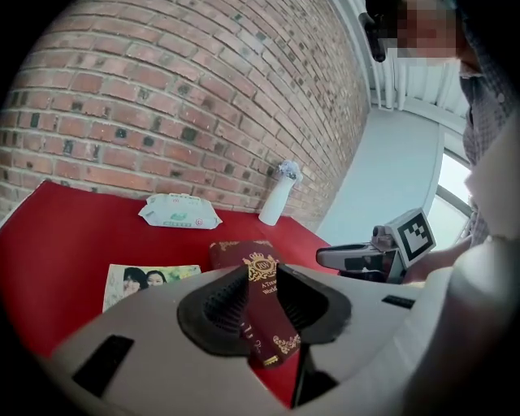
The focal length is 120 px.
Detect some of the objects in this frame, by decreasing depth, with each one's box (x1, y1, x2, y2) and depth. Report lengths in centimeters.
1. white flower vase: [258, 176, 296, 226], 55.3 cm
2. purple flower: [278, 160, 303, 182], 50.9 cm
3. white wet wipes pack: [139, 193, 222, 229], 24.9 cm

